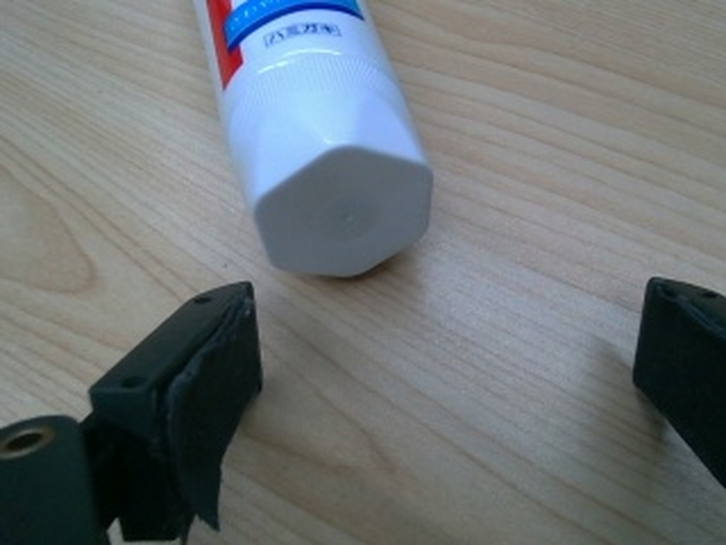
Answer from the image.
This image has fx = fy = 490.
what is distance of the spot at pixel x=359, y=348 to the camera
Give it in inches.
4.3 inches
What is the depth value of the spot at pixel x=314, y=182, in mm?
88 millimeters
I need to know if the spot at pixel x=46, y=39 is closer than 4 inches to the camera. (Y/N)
N
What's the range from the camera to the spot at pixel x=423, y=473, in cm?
9.8 centimeters
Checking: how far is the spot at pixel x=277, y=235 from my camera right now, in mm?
96 millimeters
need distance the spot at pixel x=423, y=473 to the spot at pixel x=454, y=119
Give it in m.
0.095 meters
